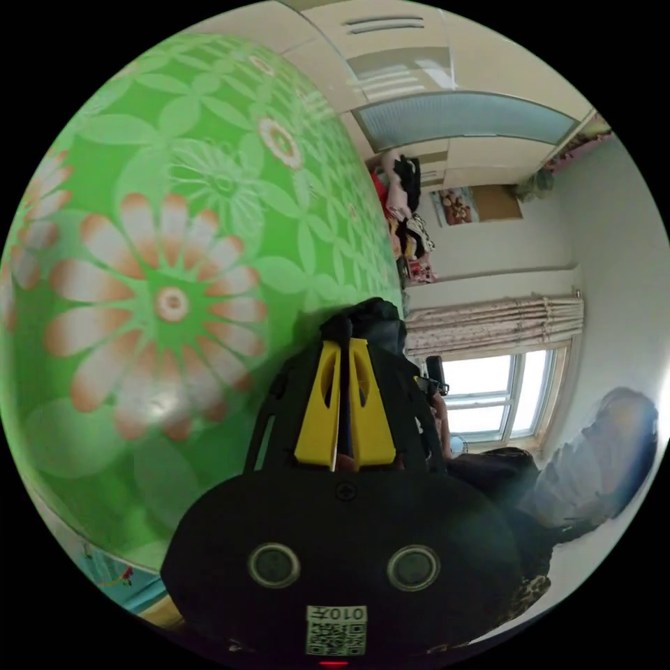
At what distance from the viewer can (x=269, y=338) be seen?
14.6 centimetres

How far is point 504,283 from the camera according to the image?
5.749ft

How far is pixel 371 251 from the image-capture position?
0.485 meters

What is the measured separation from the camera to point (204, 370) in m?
0.095

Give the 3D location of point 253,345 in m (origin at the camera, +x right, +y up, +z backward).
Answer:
(-0.059, -0.003, -0.131)

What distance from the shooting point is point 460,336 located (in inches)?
78.98

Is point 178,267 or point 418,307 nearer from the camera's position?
point 178,267

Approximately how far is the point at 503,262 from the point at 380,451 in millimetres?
2790

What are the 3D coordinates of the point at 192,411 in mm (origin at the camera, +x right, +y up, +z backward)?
(-79, -38, -85)

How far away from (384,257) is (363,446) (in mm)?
714

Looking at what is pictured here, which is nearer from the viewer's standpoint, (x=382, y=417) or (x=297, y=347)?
(x=382, y=417)

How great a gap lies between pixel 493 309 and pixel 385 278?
194.1 centimetres

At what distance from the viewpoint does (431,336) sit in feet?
6.962

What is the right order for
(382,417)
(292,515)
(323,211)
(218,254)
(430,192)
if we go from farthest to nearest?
(430,192), (323,211), (218,254), (382,417), (292,515)

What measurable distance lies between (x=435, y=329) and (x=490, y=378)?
4.803 feet

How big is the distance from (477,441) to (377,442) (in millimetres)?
3778

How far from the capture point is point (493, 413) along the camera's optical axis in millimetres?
2472

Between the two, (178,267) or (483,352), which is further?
(483,352)

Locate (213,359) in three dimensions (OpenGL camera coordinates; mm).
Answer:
(-73, -10, -102)

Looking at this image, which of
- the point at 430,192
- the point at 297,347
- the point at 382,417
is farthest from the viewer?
the point at 430,192

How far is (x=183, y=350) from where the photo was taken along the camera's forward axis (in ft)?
0.278

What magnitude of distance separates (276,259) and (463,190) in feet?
9.108

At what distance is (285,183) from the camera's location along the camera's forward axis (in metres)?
0.170
